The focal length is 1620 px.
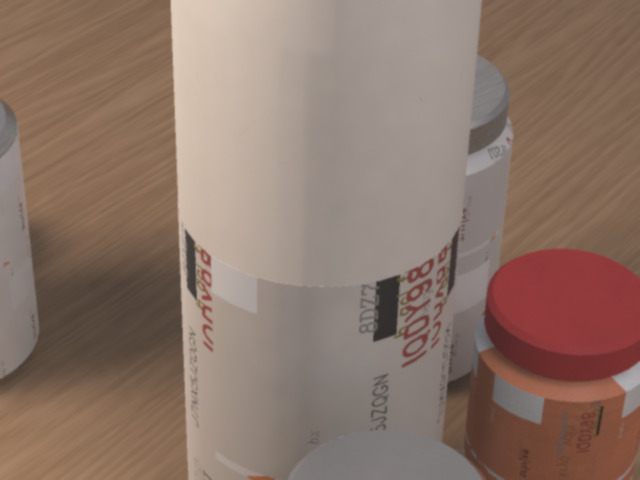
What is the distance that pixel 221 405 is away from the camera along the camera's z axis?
0.511 meters

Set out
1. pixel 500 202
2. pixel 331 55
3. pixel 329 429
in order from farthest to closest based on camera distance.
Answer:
1. pixel 500 202
2. pixel 329 429
3. pixel 331 55

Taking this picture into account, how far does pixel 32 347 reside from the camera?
2.200 feet

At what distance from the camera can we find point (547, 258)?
1.837ft

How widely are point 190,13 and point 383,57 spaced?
54 mm

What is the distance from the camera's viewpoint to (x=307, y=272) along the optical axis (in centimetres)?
46.4

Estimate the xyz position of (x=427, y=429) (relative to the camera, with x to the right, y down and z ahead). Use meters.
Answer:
(0.035, 0.062, 0.527)

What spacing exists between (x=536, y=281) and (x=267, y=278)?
120mm

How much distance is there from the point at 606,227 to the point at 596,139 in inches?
2.98

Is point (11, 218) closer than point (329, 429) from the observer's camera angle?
No

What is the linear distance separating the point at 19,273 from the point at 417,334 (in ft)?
0.695

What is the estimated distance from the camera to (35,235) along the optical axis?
29.26 inches

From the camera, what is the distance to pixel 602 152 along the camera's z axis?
809mm

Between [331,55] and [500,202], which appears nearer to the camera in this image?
[331,55]

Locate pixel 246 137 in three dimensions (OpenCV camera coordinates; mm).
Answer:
(-20, -28, 443)

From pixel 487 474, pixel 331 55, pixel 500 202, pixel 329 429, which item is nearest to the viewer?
pixel 331 55

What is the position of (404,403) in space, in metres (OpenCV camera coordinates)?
(0.026, 0.051, 0.507)

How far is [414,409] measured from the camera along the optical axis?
20.19 inches

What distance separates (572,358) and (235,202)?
0.436ft

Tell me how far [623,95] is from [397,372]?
0.400 meters

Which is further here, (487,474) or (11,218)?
(11,218)

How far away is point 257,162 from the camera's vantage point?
0.446 meters

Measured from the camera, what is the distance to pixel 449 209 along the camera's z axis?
0.477 m
